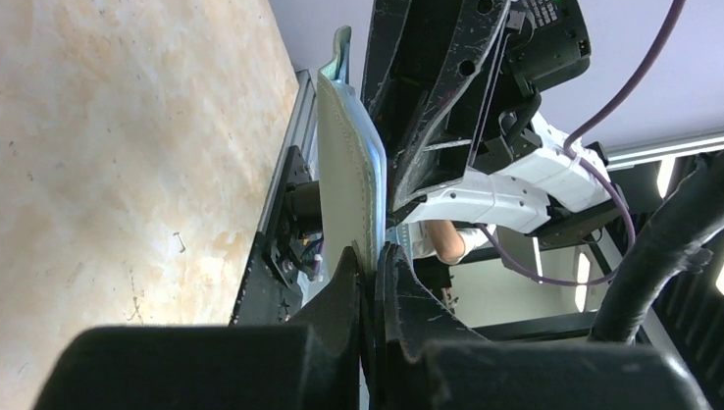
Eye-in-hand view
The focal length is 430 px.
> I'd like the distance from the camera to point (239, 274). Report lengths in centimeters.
Approx. 37.7 cm
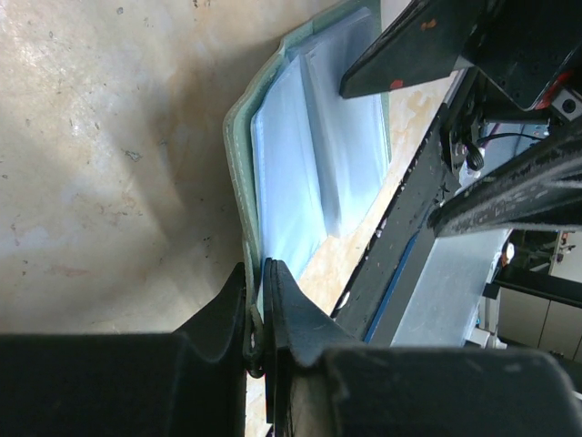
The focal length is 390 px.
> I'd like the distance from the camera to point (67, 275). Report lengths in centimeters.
Approx. 10.8 cm
